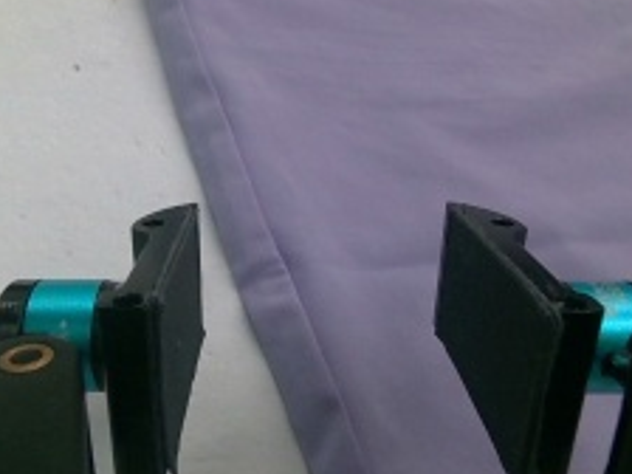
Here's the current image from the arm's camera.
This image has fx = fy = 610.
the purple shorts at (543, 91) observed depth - 21.0 cm
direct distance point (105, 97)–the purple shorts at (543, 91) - 14.1 cm
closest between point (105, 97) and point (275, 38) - Point (105, 97)
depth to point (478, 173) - 17.7 cm
